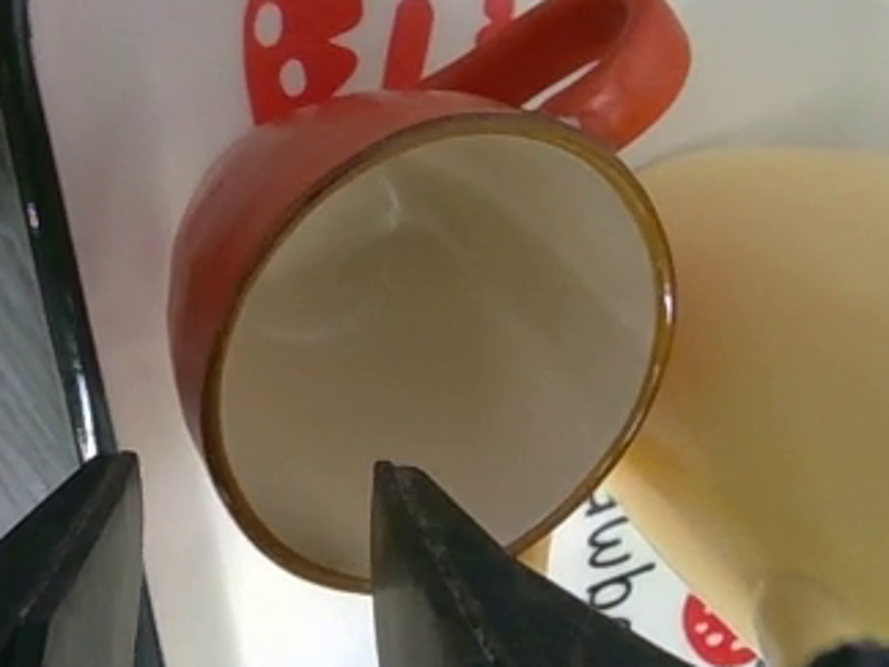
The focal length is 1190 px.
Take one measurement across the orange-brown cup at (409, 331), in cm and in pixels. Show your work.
True size: about 6.2 cm
Edge pixels: (193, 429), (656, 220)
Size in the image = sqrt((656 - 193)^2 + (429 - 220)^2) = 508 px
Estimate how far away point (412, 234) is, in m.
0.170
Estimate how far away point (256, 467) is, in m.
0.150
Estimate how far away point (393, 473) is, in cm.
14.0
